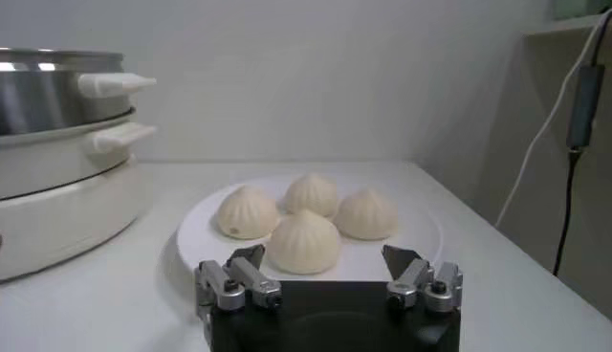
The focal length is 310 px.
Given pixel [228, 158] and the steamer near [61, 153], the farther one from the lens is pixel [228, 158].
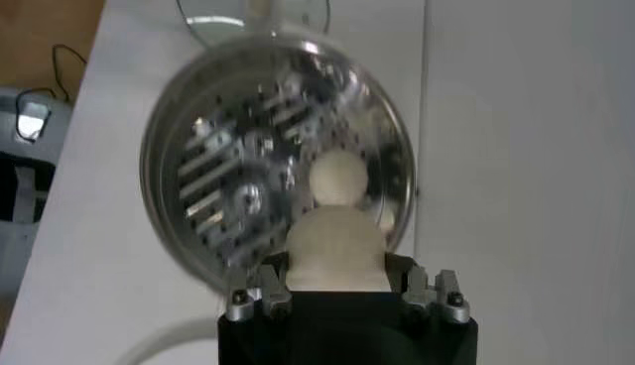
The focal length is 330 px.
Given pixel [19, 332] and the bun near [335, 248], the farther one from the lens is pixel [19, 332].
